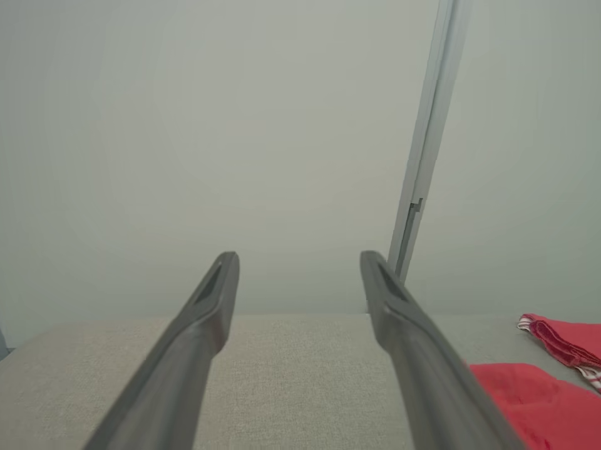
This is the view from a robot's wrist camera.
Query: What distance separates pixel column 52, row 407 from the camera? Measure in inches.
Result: 11.5in.
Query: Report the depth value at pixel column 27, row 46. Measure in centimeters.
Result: 54.3cm.
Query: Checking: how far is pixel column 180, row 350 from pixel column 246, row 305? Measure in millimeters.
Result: 718mm.
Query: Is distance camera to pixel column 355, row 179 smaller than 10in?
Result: No.
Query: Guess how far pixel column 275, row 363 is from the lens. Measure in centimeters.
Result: 36.2cm.
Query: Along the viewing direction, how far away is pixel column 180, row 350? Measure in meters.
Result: 0.069m.
